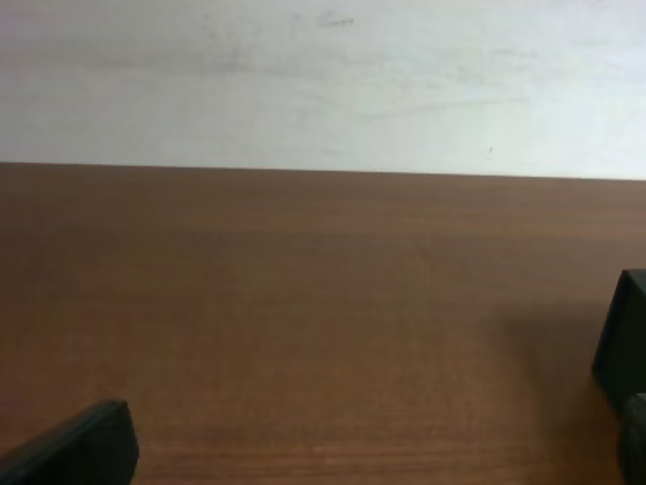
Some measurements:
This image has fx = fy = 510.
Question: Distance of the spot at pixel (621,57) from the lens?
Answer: 0.529 m

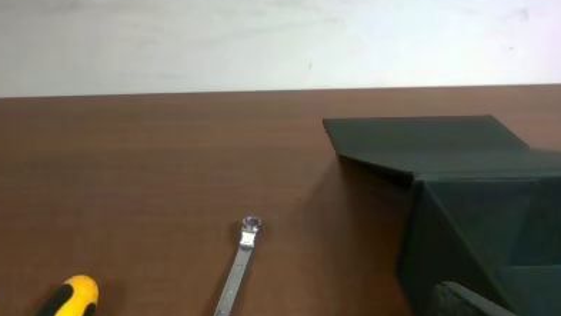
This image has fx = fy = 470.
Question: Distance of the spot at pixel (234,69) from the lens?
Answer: 0.613 m

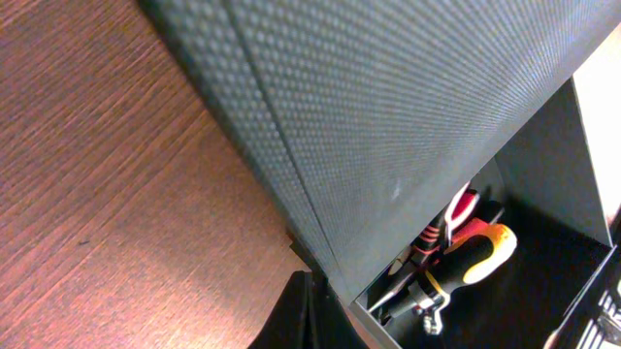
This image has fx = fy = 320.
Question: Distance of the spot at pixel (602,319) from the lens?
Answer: 0.405 m

